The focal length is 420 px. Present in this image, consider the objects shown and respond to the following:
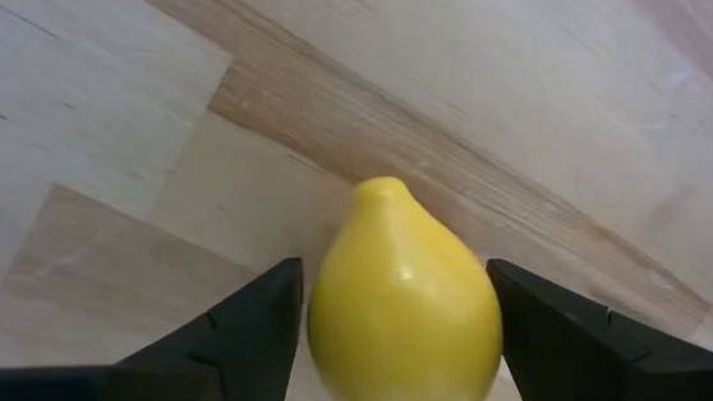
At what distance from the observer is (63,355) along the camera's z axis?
10.5 centimetres

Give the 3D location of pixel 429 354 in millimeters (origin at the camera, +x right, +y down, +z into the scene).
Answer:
(14, 29, 77)

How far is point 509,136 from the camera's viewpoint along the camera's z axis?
0.114 meters

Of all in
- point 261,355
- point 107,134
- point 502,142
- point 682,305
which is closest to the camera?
point 261,355

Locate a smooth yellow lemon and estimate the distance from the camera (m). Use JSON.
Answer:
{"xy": [405, 312], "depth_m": 0.077}

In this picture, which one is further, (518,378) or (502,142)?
(502,142)

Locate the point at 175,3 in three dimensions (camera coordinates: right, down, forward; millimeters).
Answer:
(-38, -42, 88)

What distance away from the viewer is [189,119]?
0.313ft

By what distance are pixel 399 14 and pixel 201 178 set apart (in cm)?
6.1

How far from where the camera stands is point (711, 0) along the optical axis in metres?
0.116

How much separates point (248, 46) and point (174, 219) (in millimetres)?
44

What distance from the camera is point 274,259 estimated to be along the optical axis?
0.109m

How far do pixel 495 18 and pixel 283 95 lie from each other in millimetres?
57

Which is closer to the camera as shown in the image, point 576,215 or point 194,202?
point 194,202

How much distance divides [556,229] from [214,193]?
0.100 m

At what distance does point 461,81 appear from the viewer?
0.107 meters

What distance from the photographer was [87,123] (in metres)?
0.091

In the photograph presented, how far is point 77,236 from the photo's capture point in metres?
0.097
